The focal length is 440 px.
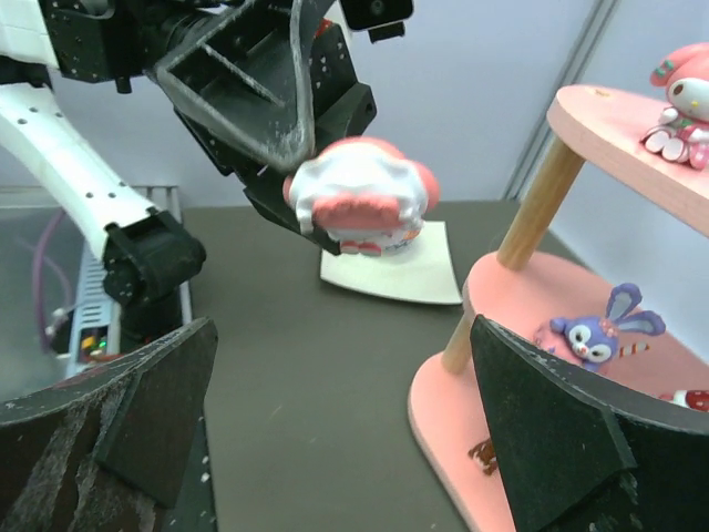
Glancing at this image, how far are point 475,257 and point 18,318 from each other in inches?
25.98

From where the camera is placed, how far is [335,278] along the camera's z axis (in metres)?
0.608

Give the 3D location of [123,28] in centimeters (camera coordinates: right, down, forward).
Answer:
(-14.6, -15.2, 27.1)

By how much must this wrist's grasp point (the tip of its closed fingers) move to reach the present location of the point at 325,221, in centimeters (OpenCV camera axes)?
(-0.7, -3.8, 0.8)

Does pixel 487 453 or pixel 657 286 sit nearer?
pixel 487 453

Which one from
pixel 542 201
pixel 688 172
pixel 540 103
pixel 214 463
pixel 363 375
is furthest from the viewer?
pixel 540 103

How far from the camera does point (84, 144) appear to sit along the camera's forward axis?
0.443m

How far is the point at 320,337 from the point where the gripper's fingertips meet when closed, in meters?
0.413

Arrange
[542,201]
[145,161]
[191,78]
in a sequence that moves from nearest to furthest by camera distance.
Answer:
[191,78] < [542,201] < [145,161]

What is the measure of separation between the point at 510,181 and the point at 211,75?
2.986 ft

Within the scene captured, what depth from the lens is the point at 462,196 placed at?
970 mm

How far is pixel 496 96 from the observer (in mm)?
826

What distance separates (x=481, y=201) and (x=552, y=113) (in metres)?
0.660

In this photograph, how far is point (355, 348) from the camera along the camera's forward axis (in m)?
0.551

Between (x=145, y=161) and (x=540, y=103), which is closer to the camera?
(x=145, y=161)

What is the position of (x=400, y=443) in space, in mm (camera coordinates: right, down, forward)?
(50, 188, 466)

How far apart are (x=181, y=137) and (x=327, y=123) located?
0.526 m

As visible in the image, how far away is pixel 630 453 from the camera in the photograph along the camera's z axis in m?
0.066

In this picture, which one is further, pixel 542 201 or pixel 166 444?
pixel 542 201

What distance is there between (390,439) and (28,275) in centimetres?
48.6

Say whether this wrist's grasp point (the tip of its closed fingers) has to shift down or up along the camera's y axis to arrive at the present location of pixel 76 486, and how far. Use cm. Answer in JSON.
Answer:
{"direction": "down", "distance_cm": 1.7}

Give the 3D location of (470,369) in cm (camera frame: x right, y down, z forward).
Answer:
(14.0, 12.1, 52.4)

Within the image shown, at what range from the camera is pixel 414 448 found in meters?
0.464

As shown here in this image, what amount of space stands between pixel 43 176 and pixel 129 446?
44.6 cm

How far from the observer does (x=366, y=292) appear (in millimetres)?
607

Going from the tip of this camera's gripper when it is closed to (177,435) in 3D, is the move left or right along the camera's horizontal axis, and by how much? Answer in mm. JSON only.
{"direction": "left", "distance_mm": 44}

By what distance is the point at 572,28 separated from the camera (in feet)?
2.565
